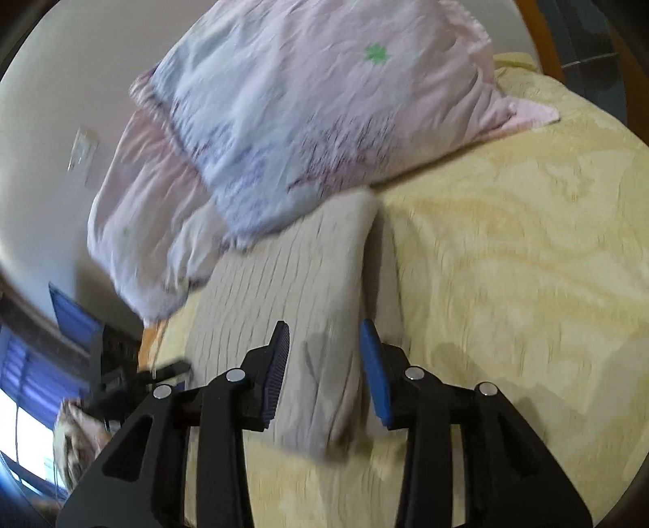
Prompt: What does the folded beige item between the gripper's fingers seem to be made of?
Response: Ribbed knit fabric

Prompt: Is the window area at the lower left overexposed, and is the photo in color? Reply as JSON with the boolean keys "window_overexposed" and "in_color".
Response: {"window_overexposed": true, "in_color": true}

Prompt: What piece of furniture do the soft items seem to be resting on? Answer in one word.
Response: Bed

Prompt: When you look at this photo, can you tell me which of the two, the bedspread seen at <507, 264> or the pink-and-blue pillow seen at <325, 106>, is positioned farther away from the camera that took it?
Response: pink-and-blue pillow

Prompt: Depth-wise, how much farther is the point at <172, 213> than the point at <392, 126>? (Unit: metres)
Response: 0.173

